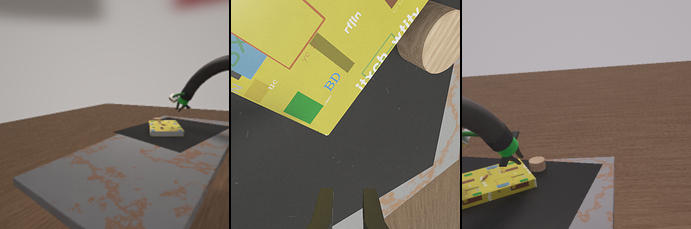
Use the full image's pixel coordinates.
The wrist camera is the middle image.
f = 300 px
What's the spatial distance between the cylinder @ x=435, y=37 and pixel x=343, y=91?
A: 15.6 inches
B: 7.1 inches
C: 3.3 inches
C
Say the depth of pixel x=366, y=123.
A: 7.8 inches
B: 11.1 inches
B
How far are pixel x=233, y=8 and pixel x=414, y=125 from each other?
A: 5.2 inches
B: 9.3 inches
B
What's the straight distance from pixel x=295, y=148 over to pixel x=366, y=123?
A: 11.2 inches
B: 1.5 inches
C: 2.9 inches
D: 5.7 inches
C
